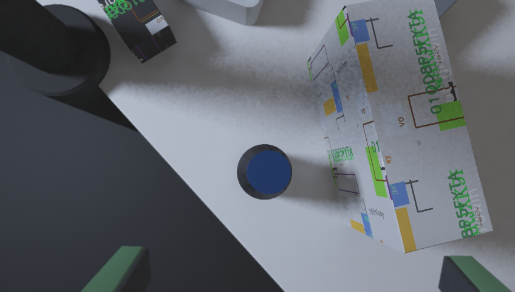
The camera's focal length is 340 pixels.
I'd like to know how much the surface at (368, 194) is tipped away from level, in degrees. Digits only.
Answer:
90
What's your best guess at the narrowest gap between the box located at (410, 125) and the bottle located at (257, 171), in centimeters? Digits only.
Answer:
5.3
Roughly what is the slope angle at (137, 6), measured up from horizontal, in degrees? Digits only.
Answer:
0
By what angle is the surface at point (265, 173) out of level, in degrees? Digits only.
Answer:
0
